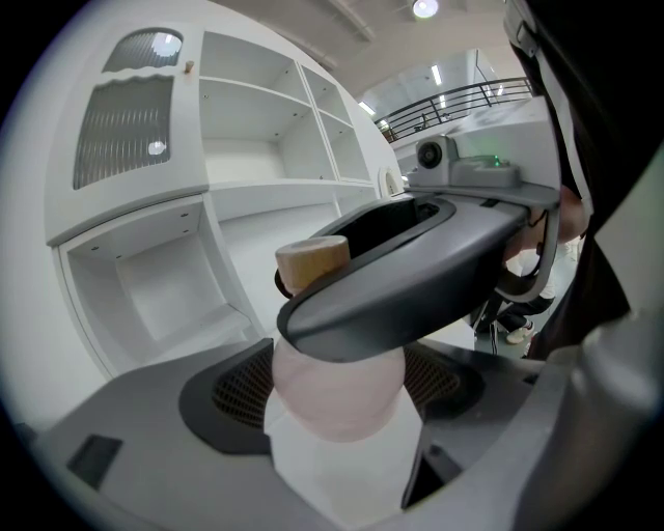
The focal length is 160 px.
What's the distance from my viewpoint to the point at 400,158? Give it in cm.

Depth: 355.6 cm.

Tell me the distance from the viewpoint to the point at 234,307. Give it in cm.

I'd say 34.5 cm.

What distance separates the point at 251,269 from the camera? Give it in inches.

Estimated at 21.2 in.

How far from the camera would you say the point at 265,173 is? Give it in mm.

About 571 mm from the camera.

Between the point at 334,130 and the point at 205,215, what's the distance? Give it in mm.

My estimate is 735 mm.

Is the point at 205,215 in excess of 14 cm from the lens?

Yes.

